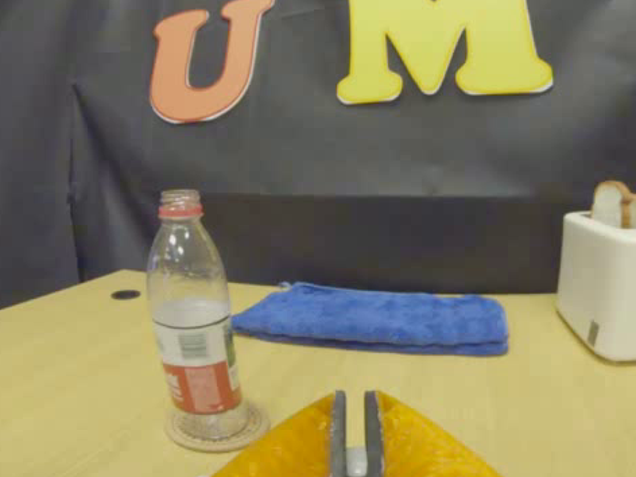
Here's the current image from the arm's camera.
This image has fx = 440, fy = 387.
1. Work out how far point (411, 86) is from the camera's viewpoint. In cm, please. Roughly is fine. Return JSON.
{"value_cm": 68}
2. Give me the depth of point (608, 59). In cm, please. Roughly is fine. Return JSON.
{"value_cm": 51}
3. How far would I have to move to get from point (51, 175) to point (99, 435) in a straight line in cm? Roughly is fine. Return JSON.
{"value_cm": 81}
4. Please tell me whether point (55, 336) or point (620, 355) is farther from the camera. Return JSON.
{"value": "point (55, 336)"}
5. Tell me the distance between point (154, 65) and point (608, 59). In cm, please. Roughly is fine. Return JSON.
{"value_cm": 91}
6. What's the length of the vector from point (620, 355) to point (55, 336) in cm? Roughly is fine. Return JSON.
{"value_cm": 74}
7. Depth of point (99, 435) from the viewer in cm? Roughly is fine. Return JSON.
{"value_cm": 33}
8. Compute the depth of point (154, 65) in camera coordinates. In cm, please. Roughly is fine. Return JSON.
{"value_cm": 90}
